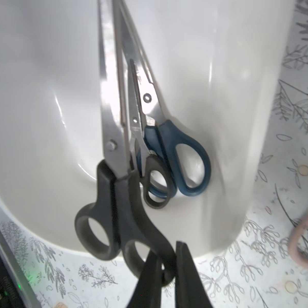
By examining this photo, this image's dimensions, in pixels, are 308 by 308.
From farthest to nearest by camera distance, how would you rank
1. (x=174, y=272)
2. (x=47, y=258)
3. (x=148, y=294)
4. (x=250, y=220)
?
(x=47, y=258), (x=250, y=220), (x=174, y=272), (x=148, y=294)

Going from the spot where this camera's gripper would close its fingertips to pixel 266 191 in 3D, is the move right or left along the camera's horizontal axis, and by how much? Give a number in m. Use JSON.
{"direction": "right", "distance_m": 0.088}

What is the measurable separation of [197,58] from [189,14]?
23 millimetres

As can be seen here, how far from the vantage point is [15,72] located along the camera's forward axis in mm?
129

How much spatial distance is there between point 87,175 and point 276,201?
177mm

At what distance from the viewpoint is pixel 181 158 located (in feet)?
0.501

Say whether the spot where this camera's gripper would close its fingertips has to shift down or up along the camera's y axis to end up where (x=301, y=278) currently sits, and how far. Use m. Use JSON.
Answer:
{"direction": "down", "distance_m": 0.043}

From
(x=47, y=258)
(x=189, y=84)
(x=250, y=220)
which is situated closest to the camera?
(x=189, y=84)

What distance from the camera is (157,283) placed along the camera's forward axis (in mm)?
66

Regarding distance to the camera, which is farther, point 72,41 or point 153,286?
point 72,41

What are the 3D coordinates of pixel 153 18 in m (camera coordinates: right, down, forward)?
(0.000, -0.082, 0.113)

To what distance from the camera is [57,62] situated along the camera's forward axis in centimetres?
13.9

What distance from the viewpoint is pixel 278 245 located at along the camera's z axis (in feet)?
0.448

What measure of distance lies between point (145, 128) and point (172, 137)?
23mm

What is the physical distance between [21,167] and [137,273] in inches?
4.49

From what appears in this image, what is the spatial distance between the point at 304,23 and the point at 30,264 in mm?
407

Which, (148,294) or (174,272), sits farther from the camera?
(174,272)

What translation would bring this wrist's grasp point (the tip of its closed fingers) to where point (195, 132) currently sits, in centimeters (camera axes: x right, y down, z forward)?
(2.6, -6.7, 4.4)

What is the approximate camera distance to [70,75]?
0.466 ft

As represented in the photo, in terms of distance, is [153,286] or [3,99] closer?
[153,286]

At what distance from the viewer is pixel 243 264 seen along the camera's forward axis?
0.482ft

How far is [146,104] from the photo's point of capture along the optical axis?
13.4cm

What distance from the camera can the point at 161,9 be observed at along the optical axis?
0.110 m

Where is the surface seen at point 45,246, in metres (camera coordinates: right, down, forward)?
(-0.145, 0.116, 0.246)

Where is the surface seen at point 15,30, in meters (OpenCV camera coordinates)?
(-0.092, -0.077, 0.123)

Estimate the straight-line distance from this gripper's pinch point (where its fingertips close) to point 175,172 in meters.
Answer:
0.066

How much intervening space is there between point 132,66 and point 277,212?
0.159 m
